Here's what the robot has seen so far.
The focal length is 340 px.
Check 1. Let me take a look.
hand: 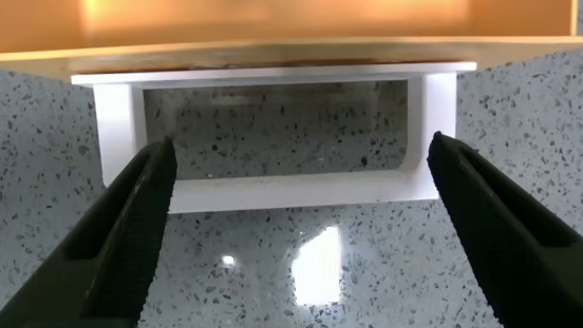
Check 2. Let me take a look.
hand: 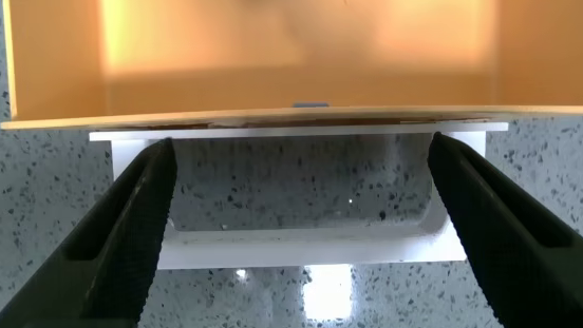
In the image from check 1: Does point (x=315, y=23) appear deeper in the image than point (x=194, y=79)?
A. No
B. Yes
B.
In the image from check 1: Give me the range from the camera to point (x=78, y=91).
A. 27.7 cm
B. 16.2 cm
B.
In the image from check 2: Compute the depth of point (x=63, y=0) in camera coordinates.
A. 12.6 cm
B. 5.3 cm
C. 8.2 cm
A.
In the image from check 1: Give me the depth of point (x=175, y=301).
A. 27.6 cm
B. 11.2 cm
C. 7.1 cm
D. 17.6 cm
D.
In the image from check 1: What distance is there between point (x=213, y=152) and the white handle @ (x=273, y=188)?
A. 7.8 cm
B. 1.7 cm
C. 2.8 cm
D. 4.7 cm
D.
